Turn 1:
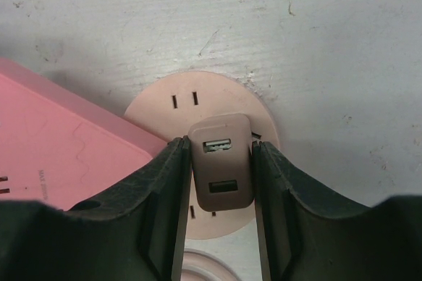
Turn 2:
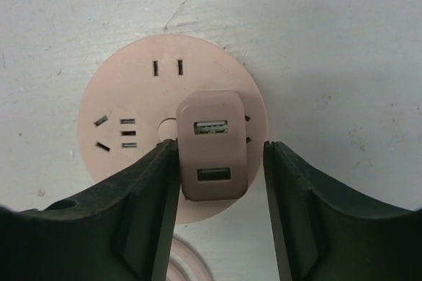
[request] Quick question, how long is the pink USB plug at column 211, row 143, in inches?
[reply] 1.8
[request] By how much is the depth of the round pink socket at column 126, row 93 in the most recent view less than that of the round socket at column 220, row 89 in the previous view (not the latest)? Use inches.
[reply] 1.3
